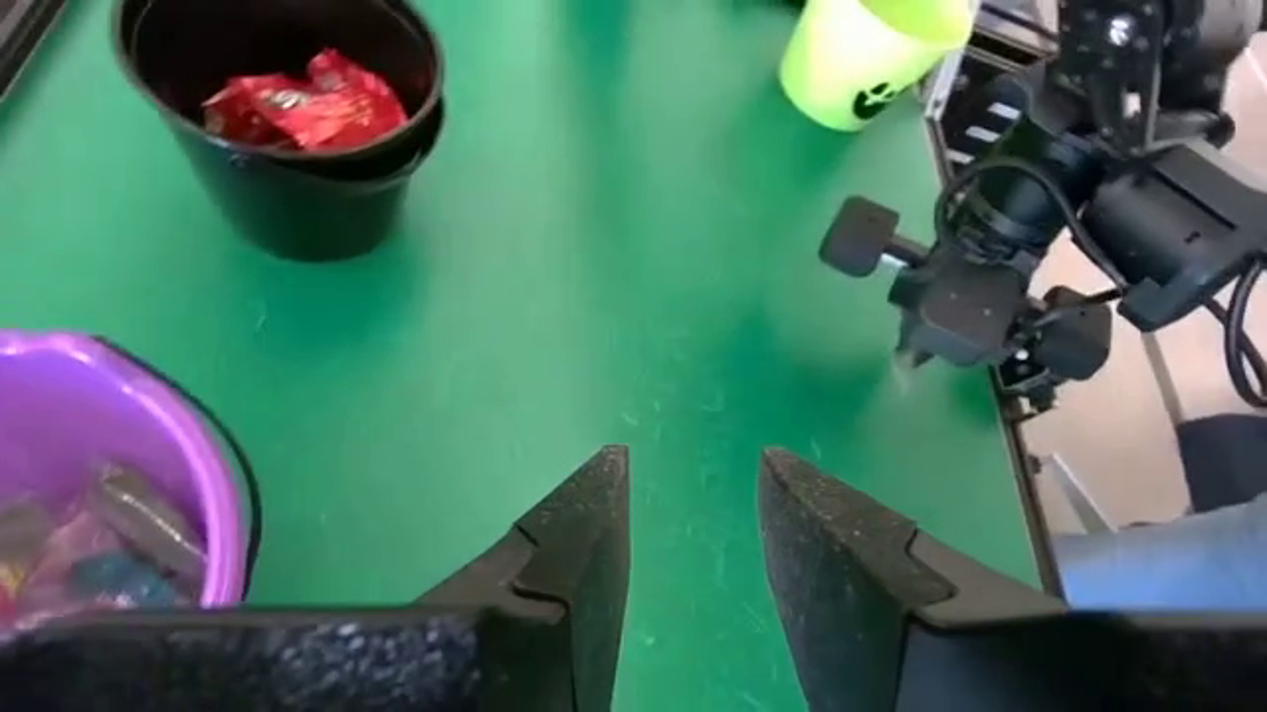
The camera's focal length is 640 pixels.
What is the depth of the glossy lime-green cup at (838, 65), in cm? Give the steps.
Physical size ≈ 13.4 cm
Endpoints: (782, 65), (933, 65)
Size in pixels = 933 - 782 = 151 px
Distance = focal length · physical size / size in pixels = 640 · 13.4 / 151 = 56.8 cm
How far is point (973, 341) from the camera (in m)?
0.36
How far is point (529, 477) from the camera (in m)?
0.38
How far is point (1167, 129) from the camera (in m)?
0.30
